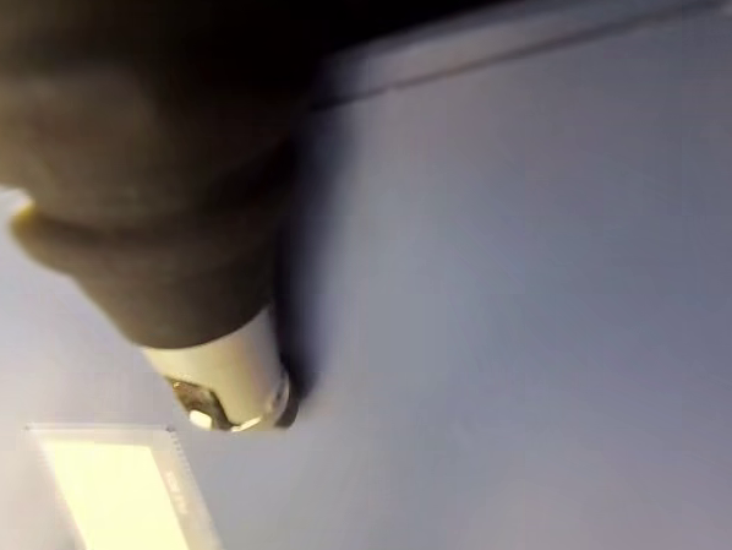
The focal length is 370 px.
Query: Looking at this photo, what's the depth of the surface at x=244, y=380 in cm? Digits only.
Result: 9.5
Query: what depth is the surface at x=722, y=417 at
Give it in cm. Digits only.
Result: 9.5
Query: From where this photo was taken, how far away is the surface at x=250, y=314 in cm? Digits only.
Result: 9.0
